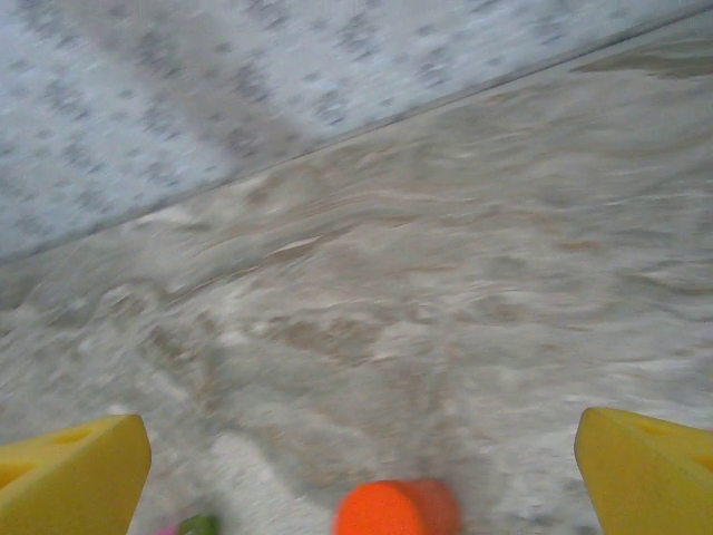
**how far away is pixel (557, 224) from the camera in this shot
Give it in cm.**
36.7

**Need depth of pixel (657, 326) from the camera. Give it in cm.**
31.1

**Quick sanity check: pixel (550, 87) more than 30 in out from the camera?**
no

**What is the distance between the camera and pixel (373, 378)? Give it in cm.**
37.5

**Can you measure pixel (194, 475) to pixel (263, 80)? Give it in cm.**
38.7

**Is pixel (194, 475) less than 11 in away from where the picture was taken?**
no

